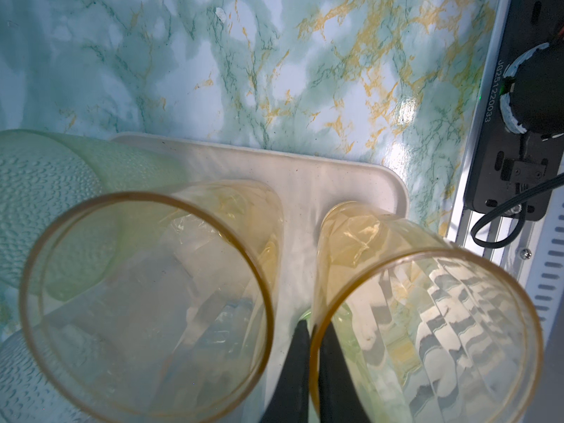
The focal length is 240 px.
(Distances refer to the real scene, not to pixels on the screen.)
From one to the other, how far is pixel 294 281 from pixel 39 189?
0.18 meters

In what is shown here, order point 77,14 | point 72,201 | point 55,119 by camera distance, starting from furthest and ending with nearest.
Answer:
point 55,119
point 77,14
point 72,201

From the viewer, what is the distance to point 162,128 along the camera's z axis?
0.713ft

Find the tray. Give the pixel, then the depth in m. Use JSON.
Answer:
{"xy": [344, 175], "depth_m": 0.203}

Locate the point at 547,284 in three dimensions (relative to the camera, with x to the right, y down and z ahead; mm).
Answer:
(261, 69, 204)

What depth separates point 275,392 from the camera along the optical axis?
65mm

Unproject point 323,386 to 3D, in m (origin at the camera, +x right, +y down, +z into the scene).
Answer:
(0.012, 0.044, 0.066)

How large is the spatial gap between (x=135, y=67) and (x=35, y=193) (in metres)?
0.13

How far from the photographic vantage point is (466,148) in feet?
0.62

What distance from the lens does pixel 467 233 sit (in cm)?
20.3

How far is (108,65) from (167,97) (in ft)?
0.17

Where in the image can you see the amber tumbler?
(436, 330)

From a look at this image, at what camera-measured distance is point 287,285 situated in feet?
0.76

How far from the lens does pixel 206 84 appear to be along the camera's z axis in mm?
205

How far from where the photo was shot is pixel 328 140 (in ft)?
0.66

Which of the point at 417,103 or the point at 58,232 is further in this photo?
the point at 417,103

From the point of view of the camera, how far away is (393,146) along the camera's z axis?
0.20m

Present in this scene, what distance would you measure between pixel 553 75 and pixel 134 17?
31.4cm

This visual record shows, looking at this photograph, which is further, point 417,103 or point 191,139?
point 191,139
